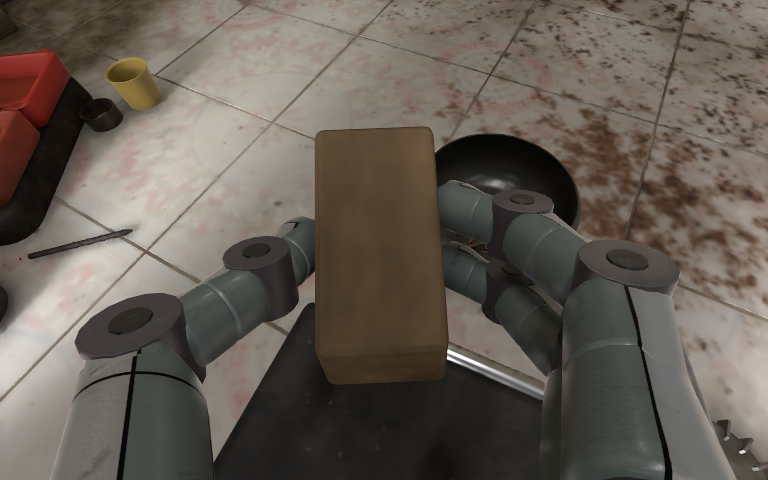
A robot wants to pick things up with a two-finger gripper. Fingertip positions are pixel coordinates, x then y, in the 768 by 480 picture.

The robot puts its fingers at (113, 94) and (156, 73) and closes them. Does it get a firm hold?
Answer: Yes

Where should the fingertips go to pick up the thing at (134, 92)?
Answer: [[111, 95], [159, 74]]

